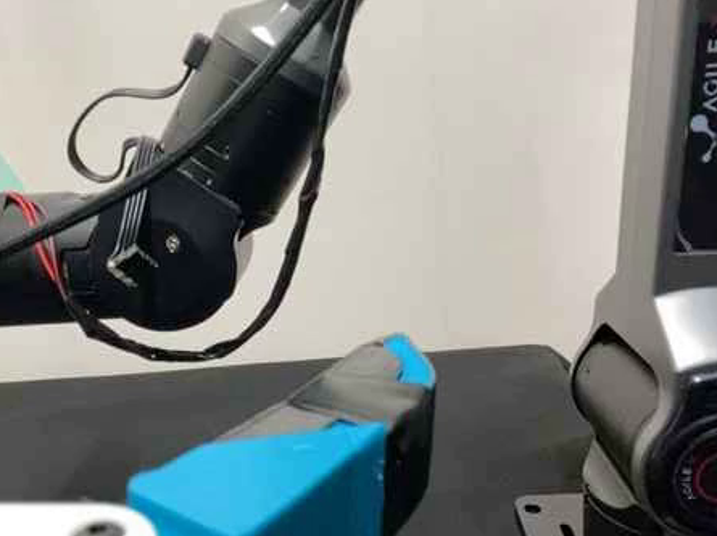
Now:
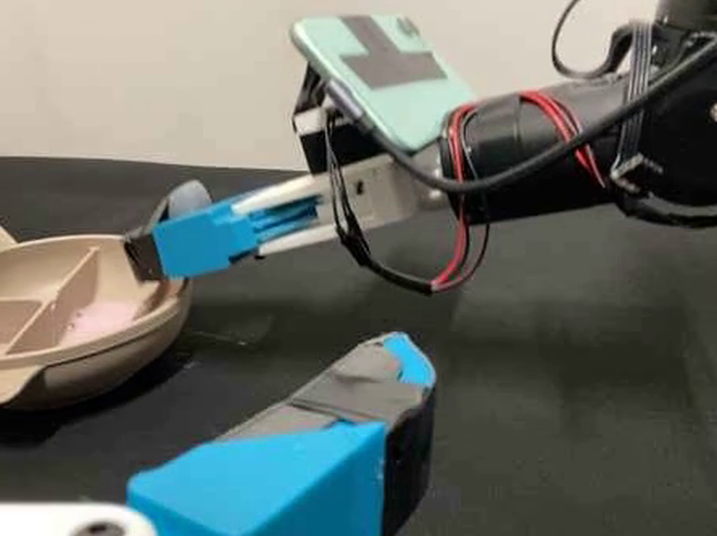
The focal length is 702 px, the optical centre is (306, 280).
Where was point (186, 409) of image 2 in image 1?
out of view
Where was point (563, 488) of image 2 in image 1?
out of view
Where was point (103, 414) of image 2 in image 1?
out of view
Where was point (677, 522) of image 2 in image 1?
out of view
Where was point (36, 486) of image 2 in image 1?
out of view
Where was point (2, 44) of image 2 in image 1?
out of view
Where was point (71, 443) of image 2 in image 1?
out of view
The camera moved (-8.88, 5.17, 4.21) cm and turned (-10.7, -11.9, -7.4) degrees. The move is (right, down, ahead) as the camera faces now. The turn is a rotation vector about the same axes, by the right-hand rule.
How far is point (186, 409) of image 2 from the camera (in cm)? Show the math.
Same point in image 1: out of view, so can't triangulate
Depth by eye ~ 40.7 cm
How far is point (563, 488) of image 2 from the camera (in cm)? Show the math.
Same point in image 1: out of view, so can't triangulate
Depth by eye ~ 33.7 cm
